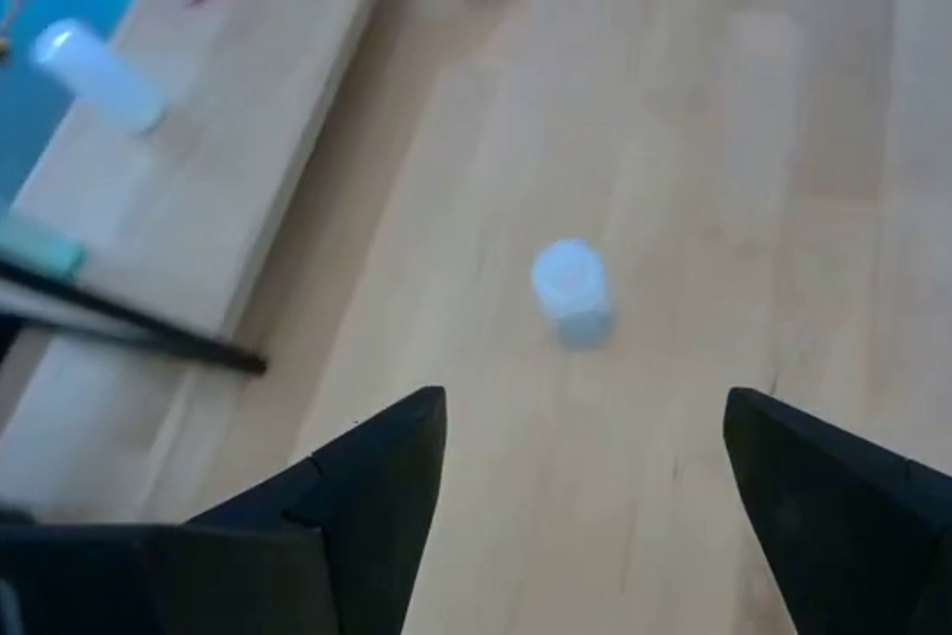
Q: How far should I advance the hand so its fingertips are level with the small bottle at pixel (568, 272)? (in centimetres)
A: 15.0 centimetres in the pointing direction.
